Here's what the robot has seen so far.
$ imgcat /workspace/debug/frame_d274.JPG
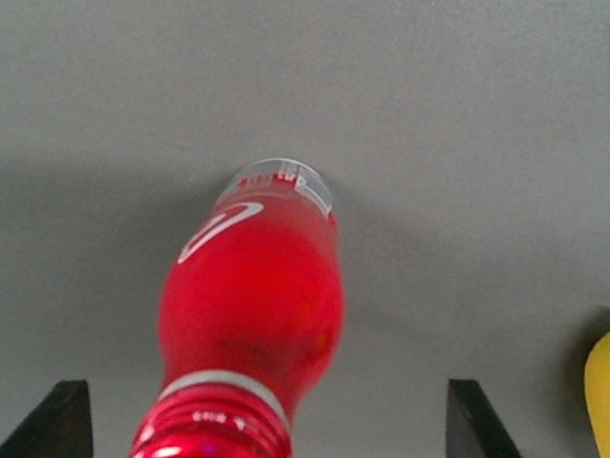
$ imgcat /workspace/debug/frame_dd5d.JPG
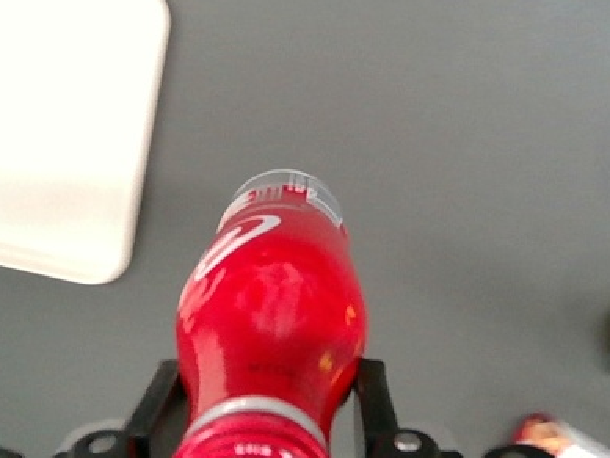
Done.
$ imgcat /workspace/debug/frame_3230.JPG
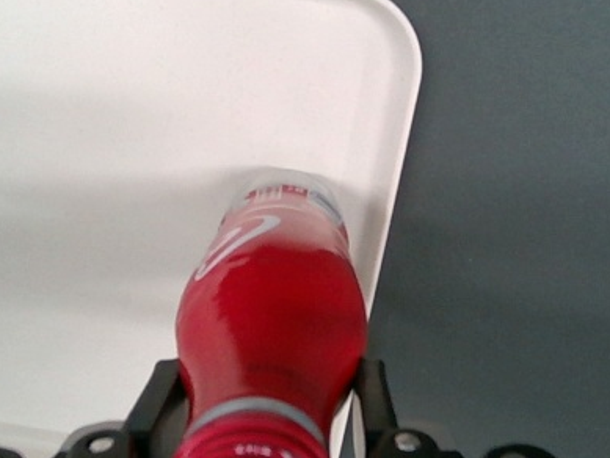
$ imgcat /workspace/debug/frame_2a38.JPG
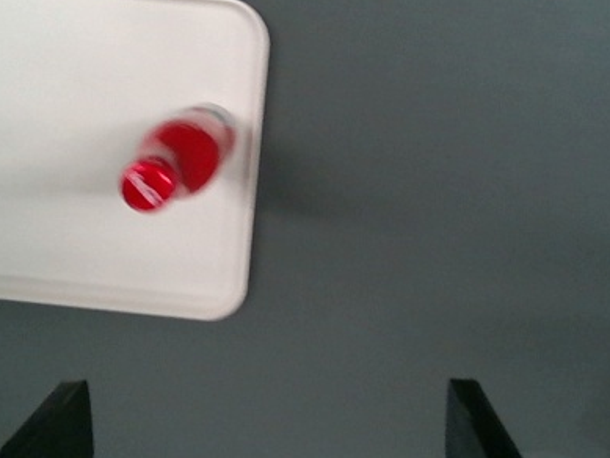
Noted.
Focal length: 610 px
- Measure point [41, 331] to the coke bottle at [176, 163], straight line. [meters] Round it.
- Straight line: 0.29m.
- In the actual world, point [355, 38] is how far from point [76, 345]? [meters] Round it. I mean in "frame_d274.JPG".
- approx 0.20m
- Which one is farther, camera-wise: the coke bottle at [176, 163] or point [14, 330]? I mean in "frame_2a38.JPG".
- Looks like point [14, 330].
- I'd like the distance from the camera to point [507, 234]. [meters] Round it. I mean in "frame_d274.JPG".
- The camera is 0.28m from point [507, 234].
